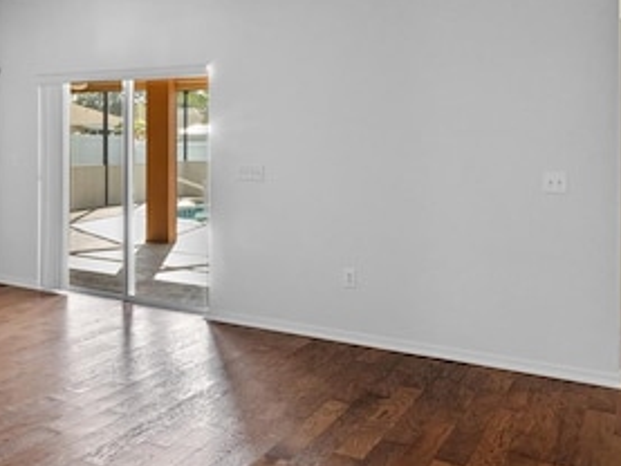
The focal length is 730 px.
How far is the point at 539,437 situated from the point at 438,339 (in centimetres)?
128

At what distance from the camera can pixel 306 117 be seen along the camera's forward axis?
5153 mm

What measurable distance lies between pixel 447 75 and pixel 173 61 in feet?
6.81

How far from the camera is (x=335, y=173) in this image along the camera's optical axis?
511 cm

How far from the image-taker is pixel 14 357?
438cm

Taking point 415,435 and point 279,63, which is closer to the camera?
point 415,435

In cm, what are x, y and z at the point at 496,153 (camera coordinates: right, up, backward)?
(108, 50, -469)

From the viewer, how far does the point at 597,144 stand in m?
4.48

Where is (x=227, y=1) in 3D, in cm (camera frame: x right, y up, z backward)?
(-61, 173, -528)

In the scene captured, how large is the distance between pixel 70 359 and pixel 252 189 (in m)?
1.81

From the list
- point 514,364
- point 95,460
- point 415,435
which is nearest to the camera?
point 95,460

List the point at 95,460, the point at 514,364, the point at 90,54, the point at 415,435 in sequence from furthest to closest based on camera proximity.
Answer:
the point at 90,54
the point at 514,364
the point at 415,435
the point at 95,460

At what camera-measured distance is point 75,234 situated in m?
6.62

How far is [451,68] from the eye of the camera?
4730 millimetres

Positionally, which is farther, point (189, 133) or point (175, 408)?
point (189, 133)

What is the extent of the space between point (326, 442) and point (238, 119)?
264 cm

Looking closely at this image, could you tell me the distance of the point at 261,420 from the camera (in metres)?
3.69

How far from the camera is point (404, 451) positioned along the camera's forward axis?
3.46 meters

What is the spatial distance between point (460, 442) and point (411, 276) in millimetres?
1516

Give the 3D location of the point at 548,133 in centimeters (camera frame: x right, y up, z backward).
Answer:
(134, 60, -457)

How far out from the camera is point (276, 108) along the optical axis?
5234mm

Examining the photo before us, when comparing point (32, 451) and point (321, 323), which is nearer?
point (32, 451)

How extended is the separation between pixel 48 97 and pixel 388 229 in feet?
10.7
